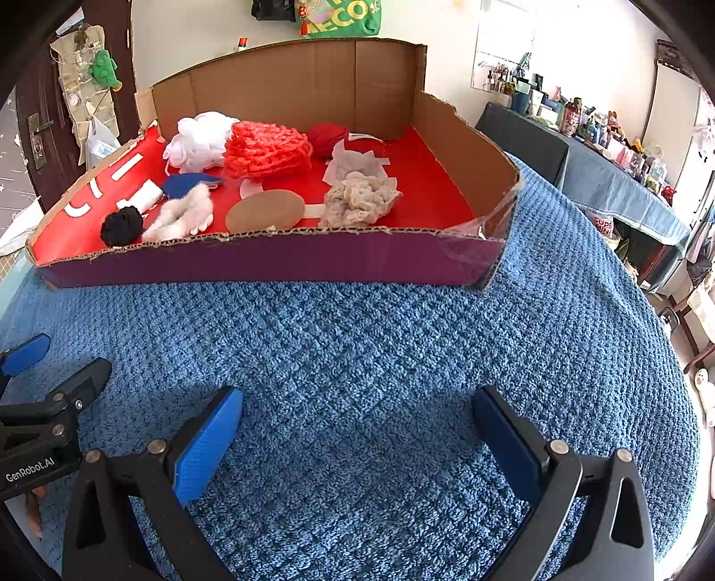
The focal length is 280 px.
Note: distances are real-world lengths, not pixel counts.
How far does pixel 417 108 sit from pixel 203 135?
0.229 metres

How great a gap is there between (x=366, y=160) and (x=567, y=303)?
194 mm

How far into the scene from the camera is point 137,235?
166mm

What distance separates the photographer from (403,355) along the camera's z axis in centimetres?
11.6

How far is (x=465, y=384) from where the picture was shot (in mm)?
108

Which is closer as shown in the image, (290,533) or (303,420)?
(290,533)

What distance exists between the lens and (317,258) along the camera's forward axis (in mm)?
118

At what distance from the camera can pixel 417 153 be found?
0.231 metres

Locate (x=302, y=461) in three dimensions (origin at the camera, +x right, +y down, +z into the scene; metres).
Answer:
(-0.020, 0.055, 0.087)

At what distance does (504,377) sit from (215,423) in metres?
0.119

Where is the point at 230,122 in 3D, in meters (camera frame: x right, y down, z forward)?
(-0.139, -0.205, 0.222)

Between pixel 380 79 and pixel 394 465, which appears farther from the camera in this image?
pixel 380 79

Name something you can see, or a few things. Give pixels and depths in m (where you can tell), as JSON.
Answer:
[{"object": "shallow cardboard box", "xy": [267, 264], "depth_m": 0.121}, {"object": "beige knit scrunchie", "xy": [359, 199], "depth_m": 0.135}, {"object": "red mesh puff", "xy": [265, 149]}, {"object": "pink-white mesh puff", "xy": [201, 141]}, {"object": "blue cloth", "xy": [187, 184], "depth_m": 0.189}, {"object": "cluttered table", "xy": [603, 148]}]

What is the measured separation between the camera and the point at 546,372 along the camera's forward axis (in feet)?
0.356

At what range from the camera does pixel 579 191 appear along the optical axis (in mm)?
605

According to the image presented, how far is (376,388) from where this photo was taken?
0.107 metres

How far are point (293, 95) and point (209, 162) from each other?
12.9 centimetres

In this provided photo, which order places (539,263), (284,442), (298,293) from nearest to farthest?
(284,442) → (298,293) → (539,263)
